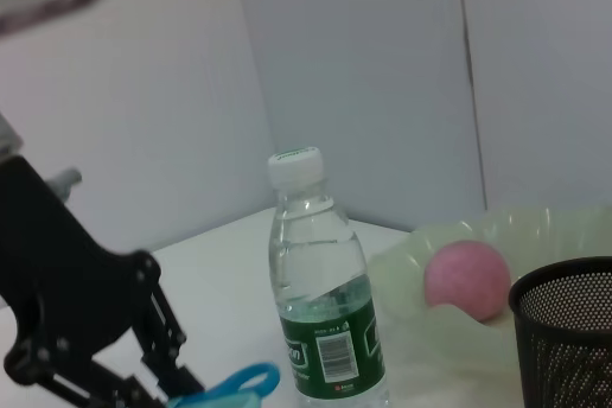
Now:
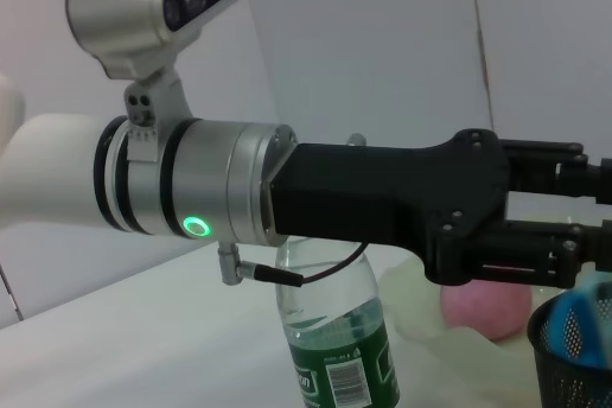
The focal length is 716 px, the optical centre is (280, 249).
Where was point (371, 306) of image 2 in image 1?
[360, 282]
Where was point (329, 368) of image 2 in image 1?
[319, 340]
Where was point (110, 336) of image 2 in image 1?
hidden
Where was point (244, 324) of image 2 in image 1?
[232, 309]
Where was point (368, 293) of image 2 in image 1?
[357, 269]
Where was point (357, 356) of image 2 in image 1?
[346, 329]
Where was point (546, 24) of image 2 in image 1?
[529, 22]
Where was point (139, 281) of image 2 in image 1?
hidden
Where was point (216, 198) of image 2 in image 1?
moved
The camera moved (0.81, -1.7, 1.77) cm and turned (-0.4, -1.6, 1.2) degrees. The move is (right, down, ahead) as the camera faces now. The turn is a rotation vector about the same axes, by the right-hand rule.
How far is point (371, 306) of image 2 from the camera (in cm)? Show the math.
Match in image 1: (360, 282)
Lens distortion: small
With the camera's turn undone = (360, 282) rotated by (0.4, 1.6, -1.2) degrees = (381, 275)
Disparity in y = 275 − 306 = -31 px
Pixels from centre = 275 − 249 = 26 px
Depth = (focal length × move down − pixels from centre × move ahead) ÷ disparity = (716 × (-1.7) − 26 × 1.77) ÷ (-31) = (-1217.2 − 46.02) ÷ (-31) = -1263.22 ÷ (-31) = 40.7 cm
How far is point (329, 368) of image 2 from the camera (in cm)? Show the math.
Match in image 1: (319, 340)
Lens distortion: small
With the camera's turn undone = (319, 340) rotated by (0.4, 1.6, -1.2) degrees = (341, 334)
Disparity in y = 334 − 368 = -34 px
Pixels from centre = 334 − 249 = 85 px
Depth = (focal length × move down − pixels from centre × move ahead) ÷ disparity = (716 × (-1.7) − 85 × 1.77) ÷ (-34) = (-1217.2 − 150.45) ÷ (-34) = -1367.65 ÷ (-34) = 40.2 cm
